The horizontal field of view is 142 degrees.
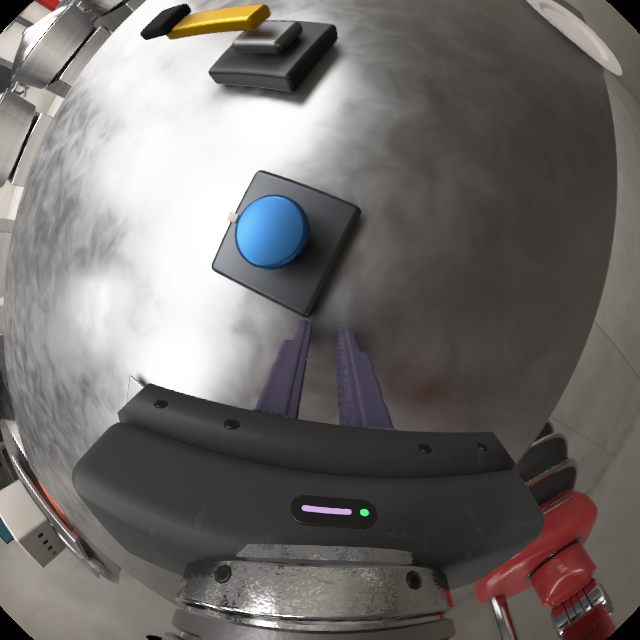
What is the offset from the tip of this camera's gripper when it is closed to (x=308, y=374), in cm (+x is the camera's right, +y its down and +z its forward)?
(-1.3, 3.3, 1.0)

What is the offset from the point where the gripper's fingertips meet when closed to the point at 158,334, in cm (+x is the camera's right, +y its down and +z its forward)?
(-17.4, 0.1, 2.9)

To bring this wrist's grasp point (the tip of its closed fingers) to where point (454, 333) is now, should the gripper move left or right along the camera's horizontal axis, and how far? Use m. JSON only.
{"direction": "right", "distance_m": 0.110}

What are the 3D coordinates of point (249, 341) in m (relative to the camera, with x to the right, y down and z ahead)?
(-0.062, 0.019, 0.222)

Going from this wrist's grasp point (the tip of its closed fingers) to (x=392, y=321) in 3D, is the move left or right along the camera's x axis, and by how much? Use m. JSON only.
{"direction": "right", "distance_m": 0.055}

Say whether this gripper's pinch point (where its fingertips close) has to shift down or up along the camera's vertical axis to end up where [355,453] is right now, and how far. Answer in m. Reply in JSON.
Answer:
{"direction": "down", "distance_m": 0.023}

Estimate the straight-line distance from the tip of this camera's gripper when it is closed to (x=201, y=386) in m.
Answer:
0.14

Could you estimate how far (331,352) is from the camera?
0.21 meters

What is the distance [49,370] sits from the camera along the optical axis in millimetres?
295

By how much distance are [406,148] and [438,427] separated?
0.25 m

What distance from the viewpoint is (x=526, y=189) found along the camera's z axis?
170 millimetres

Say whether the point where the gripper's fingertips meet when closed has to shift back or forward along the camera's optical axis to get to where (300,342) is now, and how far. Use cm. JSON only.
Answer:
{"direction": "back", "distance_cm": 4.9}

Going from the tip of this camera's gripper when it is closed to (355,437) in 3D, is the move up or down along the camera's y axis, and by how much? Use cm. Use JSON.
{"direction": "down", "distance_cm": 2.1}

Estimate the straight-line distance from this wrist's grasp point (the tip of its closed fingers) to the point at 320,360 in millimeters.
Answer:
21

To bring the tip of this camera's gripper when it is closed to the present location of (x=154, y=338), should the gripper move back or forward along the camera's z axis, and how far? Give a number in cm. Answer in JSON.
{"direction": "forward", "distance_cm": 3.1}

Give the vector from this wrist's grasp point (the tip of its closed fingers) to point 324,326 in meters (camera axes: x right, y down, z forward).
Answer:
(0.001, -0.009, 0.004)

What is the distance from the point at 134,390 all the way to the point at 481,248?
1.273ft

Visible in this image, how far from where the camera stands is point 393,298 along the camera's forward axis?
0.660ft

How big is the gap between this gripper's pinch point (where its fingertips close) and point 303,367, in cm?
7.9

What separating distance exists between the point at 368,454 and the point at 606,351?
75.57 inches
